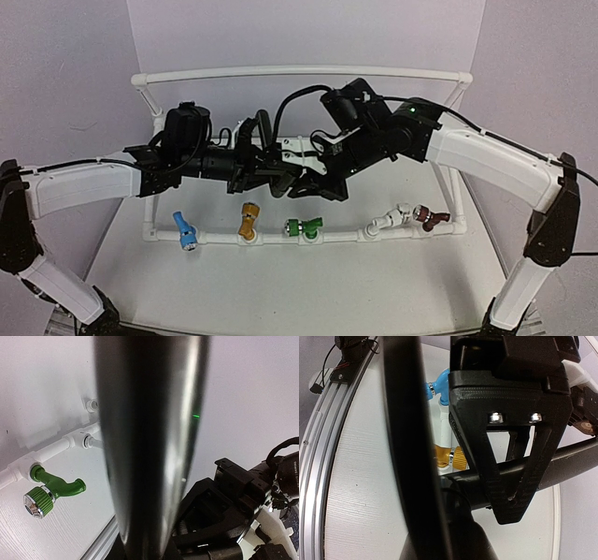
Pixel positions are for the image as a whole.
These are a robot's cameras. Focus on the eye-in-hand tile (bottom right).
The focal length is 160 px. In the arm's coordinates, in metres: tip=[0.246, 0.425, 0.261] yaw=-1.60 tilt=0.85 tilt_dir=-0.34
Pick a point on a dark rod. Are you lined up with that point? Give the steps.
Dark rod: at (565, 459)
Where the gripper would land if lowered vertically: (406, 509)
Error right in the image: about 0.077 m
Error up in the image: about 0.040 m
Image right, in the arm's axes = (cos(yaw), sin(yaw)) = (cos(-1.60), sin(-1.60)) = (-0.029, -1.000)
Image up, in the arm's axes = (-sin(yaw), cos(yaw)) = (1.000, -0.029)
Move = error right * image right + error up * image up = 0.077 * (-0.029, -1.000) + 0.040 * (1.000, -0.029) = (0.038, -0.078) m
Goal = tip + move = (0.246, 0.425) + (0.038, -0.078) = (0.284, 0.347) m
Length of the move = sqrt(0.038^2 + (-0.078)^2) = 0.087 m
Lined up (within 0.02 m)? 0.087 >= 0.02, so no
